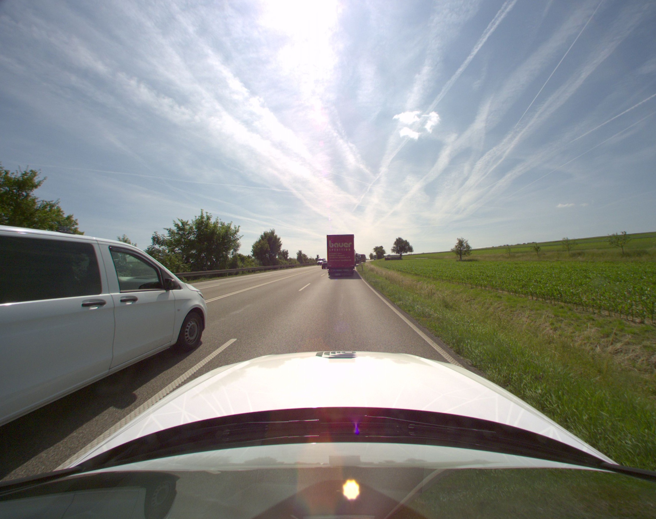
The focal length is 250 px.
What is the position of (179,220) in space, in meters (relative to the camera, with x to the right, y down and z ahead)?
(-16.49, -3.95, 26.36)

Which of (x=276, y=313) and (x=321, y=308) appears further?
(x=321, y=308)

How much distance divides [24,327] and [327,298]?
832cm

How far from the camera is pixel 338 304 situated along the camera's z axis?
8.34 metres

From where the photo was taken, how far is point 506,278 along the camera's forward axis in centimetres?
1909

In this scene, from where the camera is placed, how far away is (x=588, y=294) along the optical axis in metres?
10.9

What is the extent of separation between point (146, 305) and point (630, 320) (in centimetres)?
1328

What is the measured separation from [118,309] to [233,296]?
8433 mm

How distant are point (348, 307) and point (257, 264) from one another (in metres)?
36.6

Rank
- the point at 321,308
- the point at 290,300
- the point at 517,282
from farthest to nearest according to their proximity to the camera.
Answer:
1. the point at 517,282
2. the point at 290,300
3. the point at 321,308

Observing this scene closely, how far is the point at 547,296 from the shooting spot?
1262cm

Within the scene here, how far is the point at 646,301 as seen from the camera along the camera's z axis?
29.6 ft

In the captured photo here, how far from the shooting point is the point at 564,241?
2007 inches

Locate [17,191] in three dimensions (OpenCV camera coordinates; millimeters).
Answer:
(-14912, -3109, 11596)

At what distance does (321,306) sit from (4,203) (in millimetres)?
15742

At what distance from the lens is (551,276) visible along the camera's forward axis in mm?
18112

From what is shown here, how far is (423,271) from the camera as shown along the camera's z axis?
34.6 m

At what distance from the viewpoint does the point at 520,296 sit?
13.2 meters

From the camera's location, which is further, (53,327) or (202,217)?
(202,217)

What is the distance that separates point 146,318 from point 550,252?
241ft

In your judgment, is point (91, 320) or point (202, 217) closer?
point (91, 320)

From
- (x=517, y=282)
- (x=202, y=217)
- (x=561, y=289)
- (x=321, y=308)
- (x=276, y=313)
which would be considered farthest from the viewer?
(x=202, y=217)

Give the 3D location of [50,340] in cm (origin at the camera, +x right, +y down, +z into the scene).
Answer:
(-250, 72, 218)
